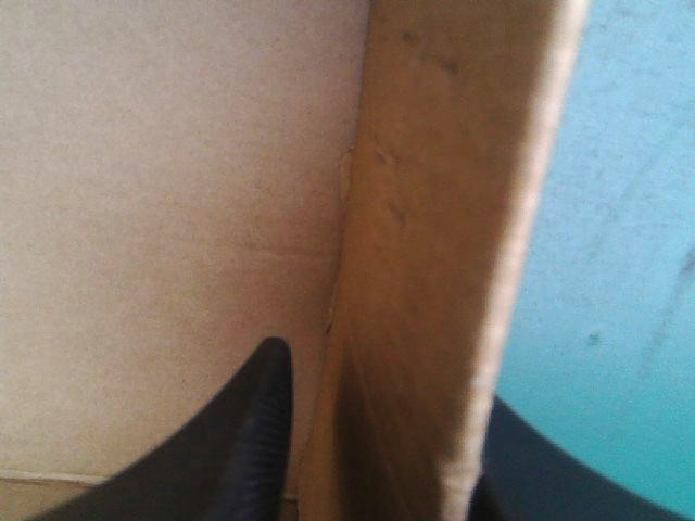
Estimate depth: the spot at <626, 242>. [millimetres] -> roughly 161 mm
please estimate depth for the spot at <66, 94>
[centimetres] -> roughly 14.1 cm
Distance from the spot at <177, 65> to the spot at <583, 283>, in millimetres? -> roughly 132 mm
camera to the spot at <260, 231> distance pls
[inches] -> roughly 6.0 in
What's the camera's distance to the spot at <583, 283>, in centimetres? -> roughly 16.4 cm
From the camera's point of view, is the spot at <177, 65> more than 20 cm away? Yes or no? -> no
